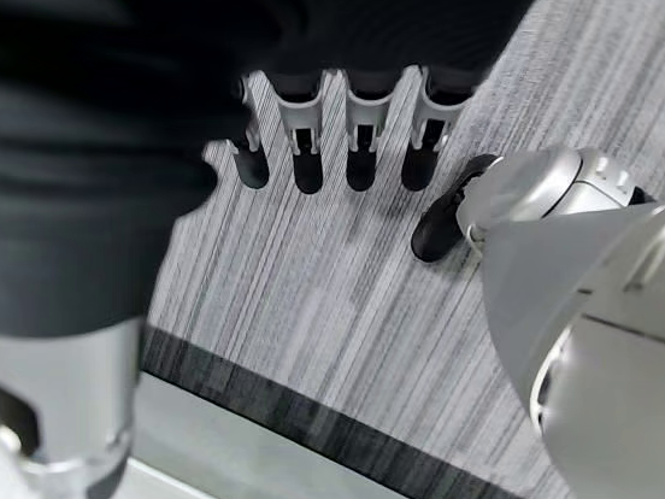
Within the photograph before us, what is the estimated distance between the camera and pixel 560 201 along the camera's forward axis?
26.5cm

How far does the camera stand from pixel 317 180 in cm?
20.3

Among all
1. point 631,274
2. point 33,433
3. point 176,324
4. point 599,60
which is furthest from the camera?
point 176,324

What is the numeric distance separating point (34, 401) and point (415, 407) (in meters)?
0.670

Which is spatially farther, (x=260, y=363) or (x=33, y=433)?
(x=260, y=363)

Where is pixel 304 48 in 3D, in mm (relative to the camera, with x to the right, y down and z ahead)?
(-5, -34, 64)

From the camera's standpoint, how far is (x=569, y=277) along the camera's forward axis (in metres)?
0.166

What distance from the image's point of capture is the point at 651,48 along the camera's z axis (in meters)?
0.525

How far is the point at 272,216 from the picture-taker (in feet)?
2.029

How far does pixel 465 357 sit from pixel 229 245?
1.418 feet

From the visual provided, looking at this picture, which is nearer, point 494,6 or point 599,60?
point 494,6

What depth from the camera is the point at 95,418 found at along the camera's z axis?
67mm

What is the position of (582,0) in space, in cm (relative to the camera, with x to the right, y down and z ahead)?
(33.4, -33.3, 52.3)

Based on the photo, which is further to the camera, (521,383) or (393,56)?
(521,383)

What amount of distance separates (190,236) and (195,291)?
0.097 metres

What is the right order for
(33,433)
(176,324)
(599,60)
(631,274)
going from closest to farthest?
(33,433), (631,274), (599,60), (176,324)

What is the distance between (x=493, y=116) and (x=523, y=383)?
48.7cm

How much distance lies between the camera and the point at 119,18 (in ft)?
0.142

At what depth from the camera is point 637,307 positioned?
129 millimetres

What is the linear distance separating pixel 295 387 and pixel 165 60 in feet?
2.244

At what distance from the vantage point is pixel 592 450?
0.129 m

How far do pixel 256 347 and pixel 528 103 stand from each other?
573 mm

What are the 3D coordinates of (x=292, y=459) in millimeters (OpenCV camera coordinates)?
(-68, 355, 639)
